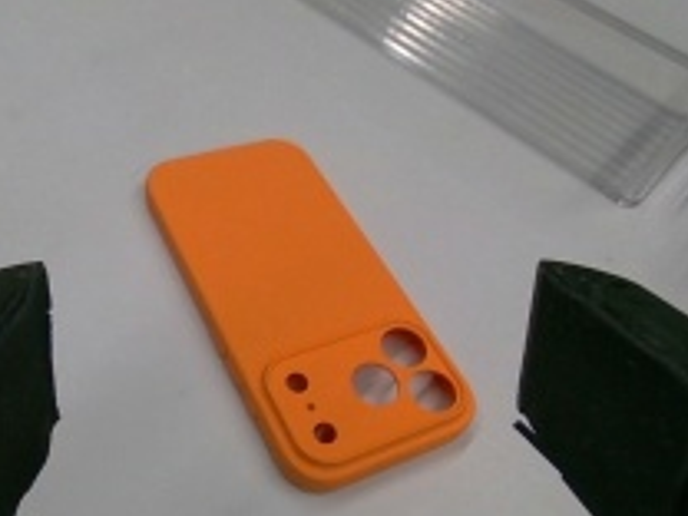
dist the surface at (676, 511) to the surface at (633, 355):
0.017 metres
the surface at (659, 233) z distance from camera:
0.360 metres
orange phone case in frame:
yep
